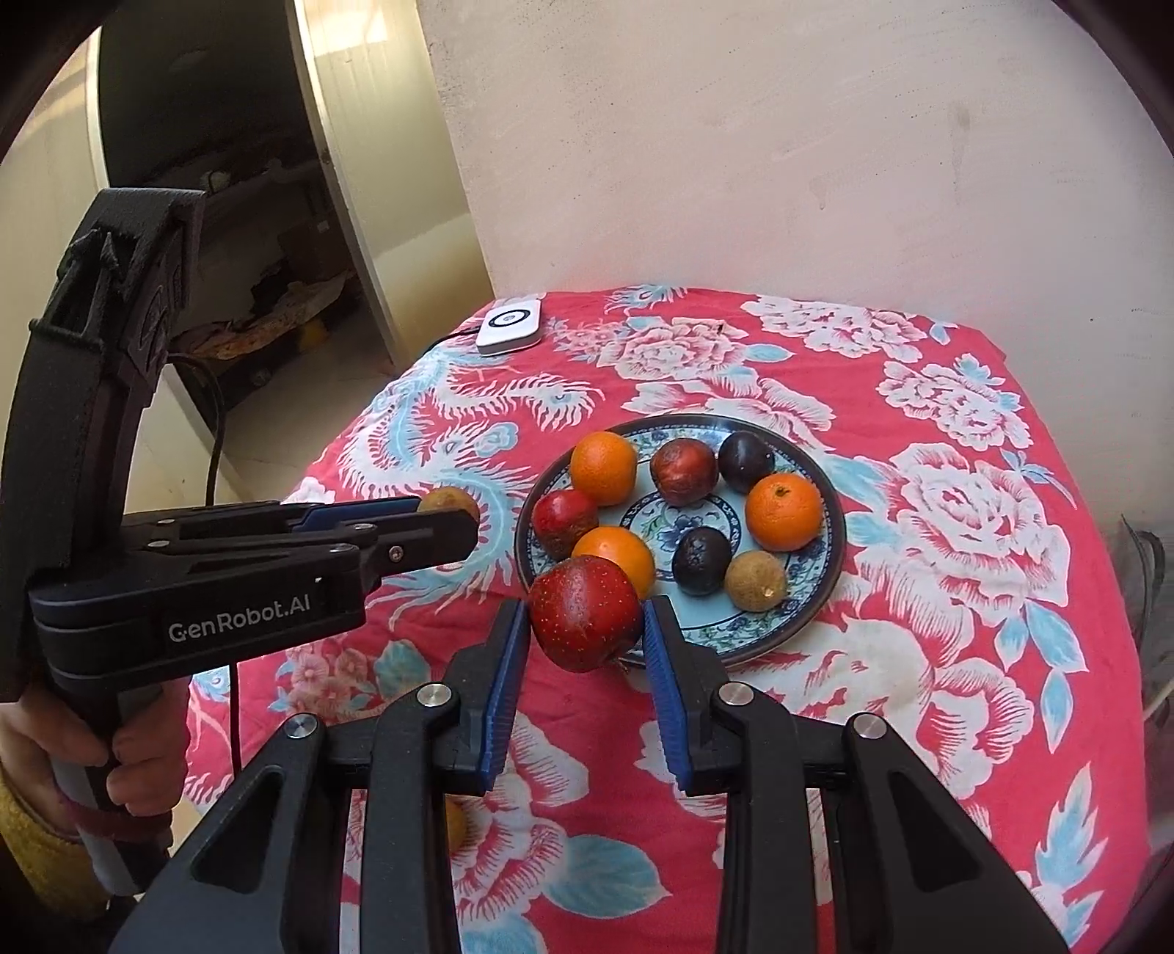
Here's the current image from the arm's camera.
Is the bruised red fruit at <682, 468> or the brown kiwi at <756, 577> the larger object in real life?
bruised red fruit
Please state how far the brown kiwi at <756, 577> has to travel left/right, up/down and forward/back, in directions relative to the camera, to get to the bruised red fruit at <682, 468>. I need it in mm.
20 left, then 42 up, then 43 forward
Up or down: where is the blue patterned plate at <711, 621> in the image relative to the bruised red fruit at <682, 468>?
down
